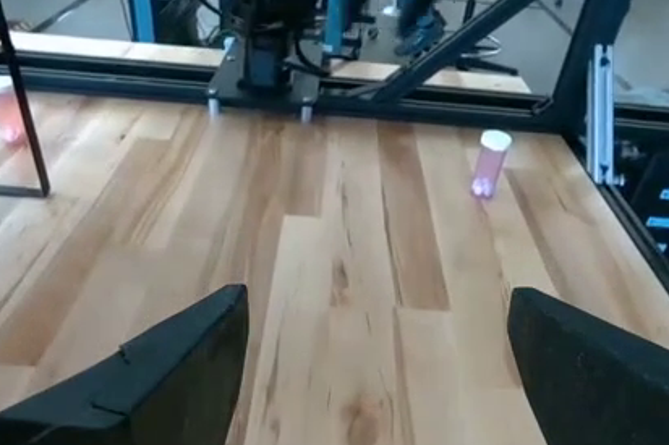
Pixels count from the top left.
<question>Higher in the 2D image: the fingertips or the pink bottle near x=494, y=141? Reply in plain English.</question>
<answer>In the 2D image, the pink bottle near x=494, y=141 appears higher than the fingertips.</answer>
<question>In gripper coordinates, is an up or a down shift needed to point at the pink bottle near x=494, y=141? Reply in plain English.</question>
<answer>For pointing at the pink bottle near x=494, y=141, the required vertical shift in the gripper's own frame is down.</answer>
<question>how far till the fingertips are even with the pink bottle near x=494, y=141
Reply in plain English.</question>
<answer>Projected onto the approach axis, the distance from the fingertips to the pink bottle near x=494, y=141 comes to 37.9 cm.</answer>
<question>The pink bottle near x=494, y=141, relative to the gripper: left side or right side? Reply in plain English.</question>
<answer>The pink bottle near x=494, y=141 is positioned to the gripper's right.</answer>
